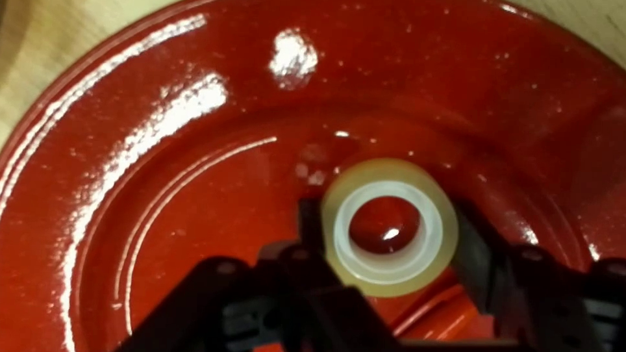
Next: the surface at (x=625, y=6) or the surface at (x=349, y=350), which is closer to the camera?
That's the surface at (x=349, y=350).
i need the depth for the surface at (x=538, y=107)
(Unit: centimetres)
Estimated at 14.3 centimeters.
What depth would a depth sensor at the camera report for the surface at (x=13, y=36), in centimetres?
Around 16.1 centimeters.
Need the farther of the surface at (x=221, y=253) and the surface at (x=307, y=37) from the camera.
The surface at (x=221, y=253) is the more distant one.
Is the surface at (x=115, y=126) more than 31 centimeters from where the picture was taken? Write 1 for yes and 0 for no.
0
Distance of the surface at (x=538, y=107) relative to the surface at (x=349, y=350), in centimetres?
Roughly 9.9 centimeters.
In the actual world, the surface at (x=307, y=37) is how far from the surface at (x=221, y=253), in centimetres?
I get 8.5 centimeters.
